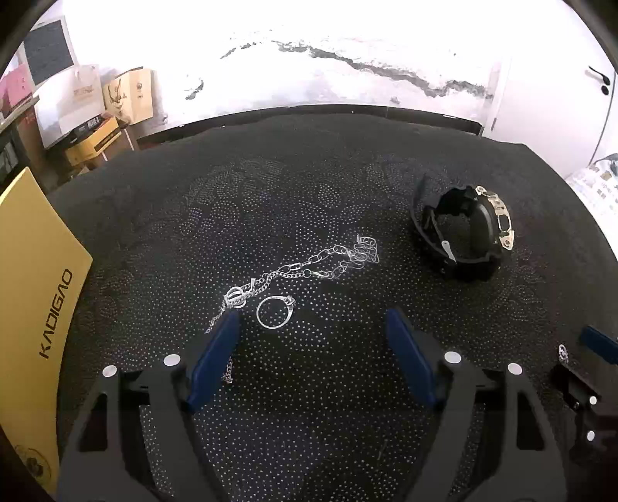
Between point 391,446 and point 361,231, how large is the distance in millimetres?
133

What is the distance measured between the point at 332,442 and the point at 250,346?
0.06m

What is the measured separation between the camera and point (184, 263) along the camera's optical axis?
14.4cm

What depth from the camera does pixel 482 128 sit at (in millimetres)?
1265

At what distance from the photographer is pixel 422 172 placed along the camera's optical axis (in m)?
0.20

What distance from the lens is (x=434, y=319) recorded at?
11.7 cm

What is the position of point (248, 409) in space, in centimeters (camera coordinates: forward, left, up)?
(9.3, 2.9, -7.7)

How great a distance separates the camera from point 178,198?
0.614 feet

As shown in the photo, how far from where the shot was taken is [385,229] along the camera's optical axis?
0.16 meters

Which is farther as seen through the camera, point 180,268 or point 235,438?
point 180,268

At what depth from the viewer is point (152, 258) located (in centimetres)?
14.7

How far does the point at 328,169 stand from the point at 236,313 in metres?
0.15

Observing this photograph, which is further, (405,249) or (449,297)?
(405,249)

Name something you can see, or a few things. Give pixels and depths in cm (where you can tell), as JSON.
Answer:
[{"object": "yellow box", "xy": [35, 294]}, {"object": "silver ring", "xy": [275, 312]}, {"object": "silver chain", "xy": [309, 270]}, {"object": "black dotted cloth", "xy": [309, 185], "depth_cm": 18.9}]

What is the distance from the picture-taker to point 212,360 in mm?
78

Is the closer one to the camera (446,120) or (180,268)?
(180,268)

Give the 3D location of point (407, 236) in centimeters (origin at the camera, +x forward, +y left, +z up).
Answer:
(15.5, -6.8, 0.9)

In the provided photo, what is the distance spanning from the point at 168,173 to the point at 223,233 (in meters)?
0.13
